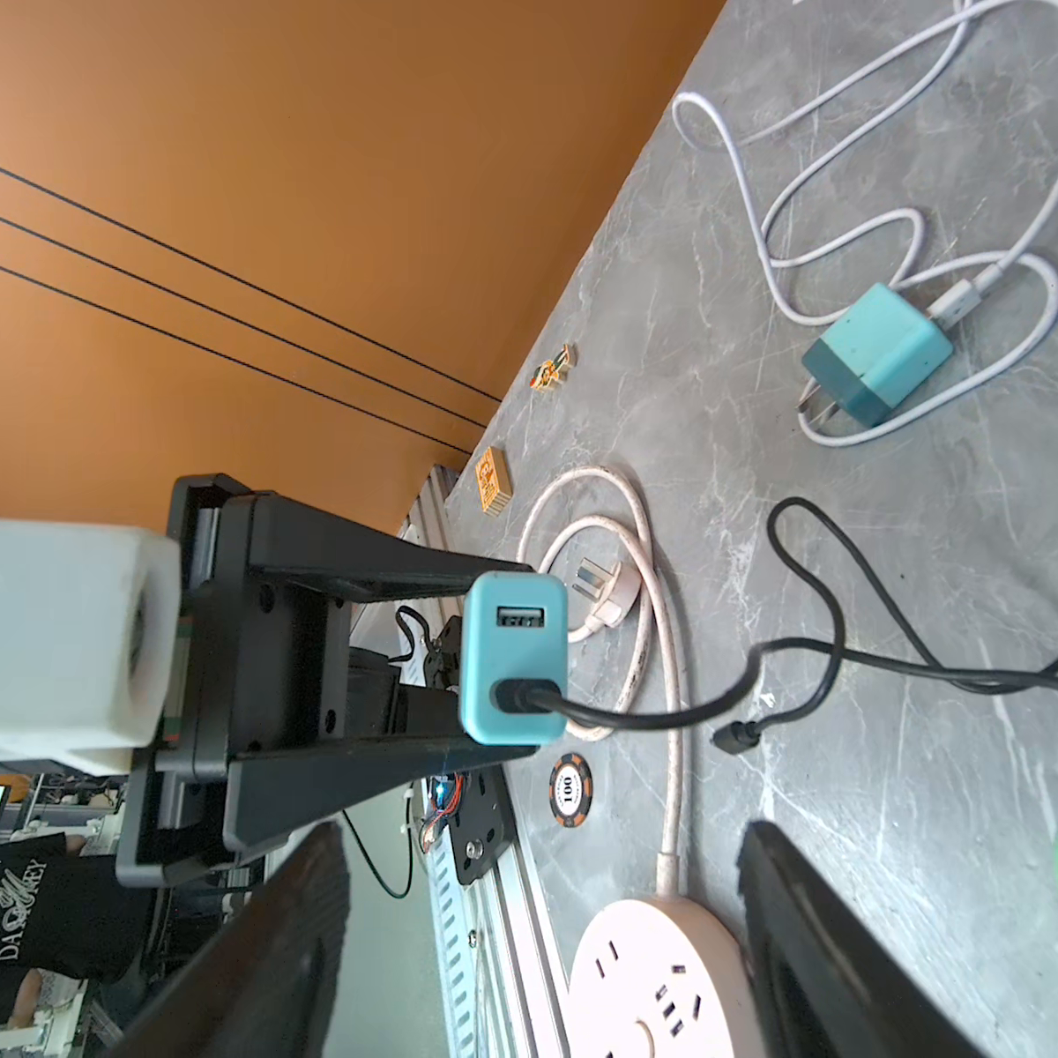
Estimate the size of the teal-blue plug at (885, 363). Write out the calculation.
Actual size ≈ 4.3 cm
Edge pixels: (840, 318), (912, 390)
Apparent size = √((912 - 840)² + (390 - 318)²) = 102 px
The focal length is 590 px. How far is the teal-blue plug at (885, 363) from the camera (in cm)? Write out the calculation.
Distance = focal length · actual size / apparent size = 590 · 4.3 / 102 = 24.9 cm
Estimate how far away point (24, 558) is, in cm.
8.9
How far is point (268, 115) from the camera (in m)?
0.479
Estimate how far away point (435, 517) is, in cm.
66.4
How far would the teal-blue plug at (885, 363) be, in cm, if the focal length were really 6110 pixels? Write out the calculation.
Distance = focal length · actual size / apparent size = 6110 · 4.3 / 102 = 257.6 cm
